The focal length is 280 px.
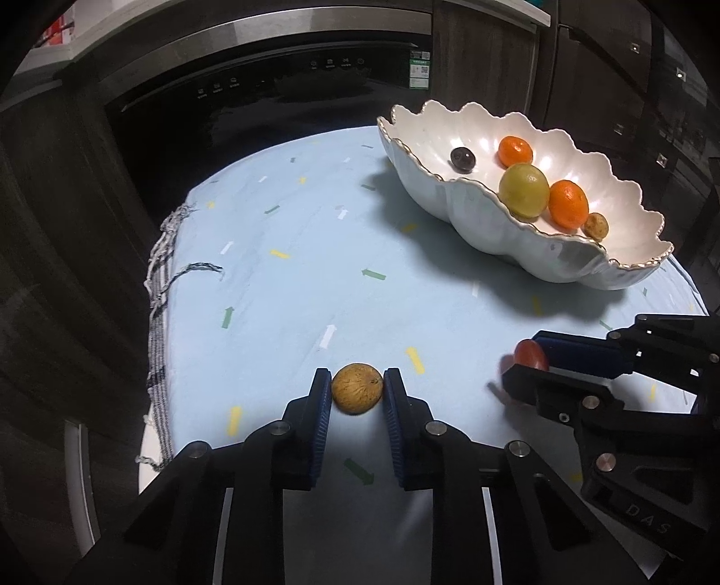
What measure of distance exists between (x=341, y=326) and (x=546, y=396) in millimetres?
107

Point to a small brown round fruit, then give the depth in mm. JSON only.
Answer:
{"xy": [357, 388], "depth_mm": 109}

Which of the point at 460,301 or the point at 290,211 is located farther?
the point at 290,211

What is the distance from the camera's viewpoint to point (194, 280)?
17.0cm

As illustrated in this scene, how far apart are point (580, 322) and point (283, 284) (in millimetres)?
202

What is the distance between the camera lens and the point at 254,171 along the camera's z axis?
0.905 feet

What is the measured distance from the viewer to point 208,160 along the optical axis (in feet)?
1.260

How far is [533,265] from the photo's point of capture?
13.6 cm

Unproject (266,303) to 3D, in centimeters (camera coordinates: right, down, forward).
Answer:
(-5.4, -0.3, 16.1)

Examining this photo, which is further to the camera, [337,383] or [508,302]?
[508,302]

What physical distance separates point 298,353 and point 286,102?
434mm

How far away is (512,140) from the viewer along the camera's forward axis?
236 mm

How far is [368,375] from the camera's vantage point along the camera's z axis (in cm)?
11.3

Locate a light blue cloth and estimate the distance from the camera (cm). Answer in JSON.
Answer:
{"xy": [279, 288], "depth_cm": 16.7}

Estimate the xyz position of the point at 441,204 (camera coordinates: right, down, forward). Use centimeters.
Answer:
(5.1, -6.1, 15.2)

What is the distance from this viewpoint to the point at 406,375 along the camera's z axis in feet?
0.435

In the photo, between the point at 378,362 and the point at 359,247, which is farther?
the point at 359,247

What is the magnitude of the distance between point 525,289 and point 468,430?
0.349 feet

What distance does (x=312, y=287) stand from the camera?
16.7 cm
